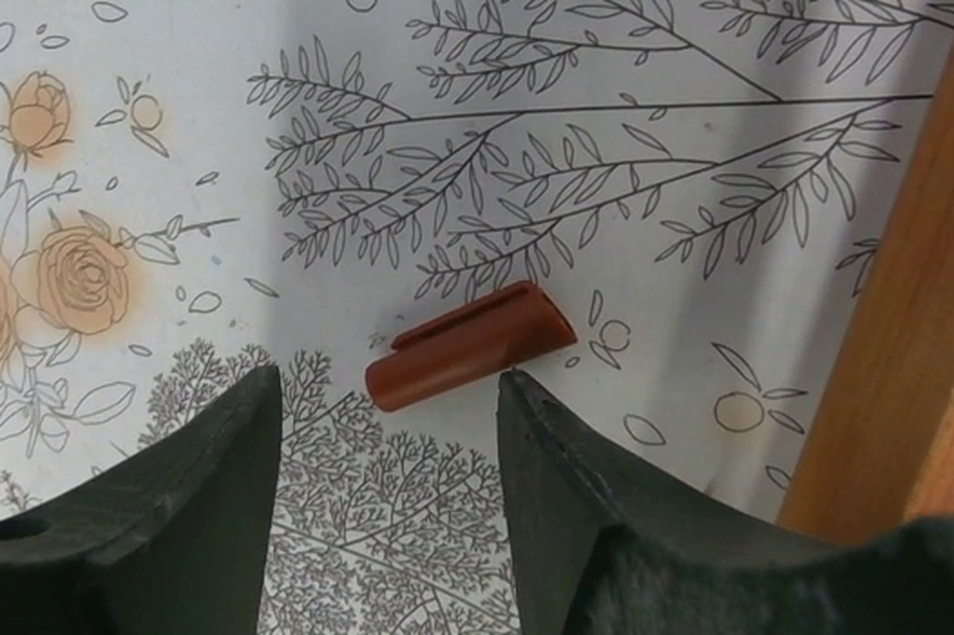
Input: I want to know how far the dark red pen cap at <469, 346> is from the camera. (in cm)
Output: 15.1 centimetres.
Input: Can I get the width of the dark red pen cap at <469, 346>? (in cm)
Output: 1.4 centimetres.
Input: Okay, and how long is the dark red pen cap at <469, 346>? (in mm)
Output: 41 millimetres.
